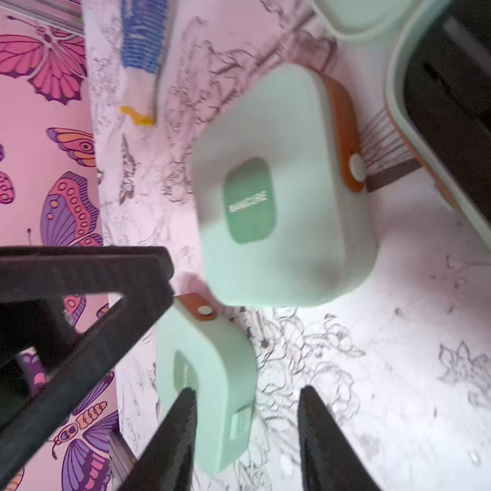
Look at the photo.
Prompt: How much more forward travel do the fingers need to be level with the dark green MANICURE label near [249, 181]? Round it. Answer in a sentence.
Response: The forward distance from the fingertips along the gripper's pointing direction to the dark green MANICURE label near [249, 181] is 3 inches.

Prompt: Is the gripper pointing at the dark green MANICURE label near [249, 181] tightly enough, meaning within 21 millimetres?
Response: No.

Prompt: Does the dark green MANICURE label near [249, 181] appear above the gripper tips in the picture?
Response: Yes.

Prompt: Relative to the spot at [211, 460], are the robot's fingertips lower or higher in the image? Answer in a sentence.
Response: In the image, the robot's fingertips appear higher than the spot at [211, 460].

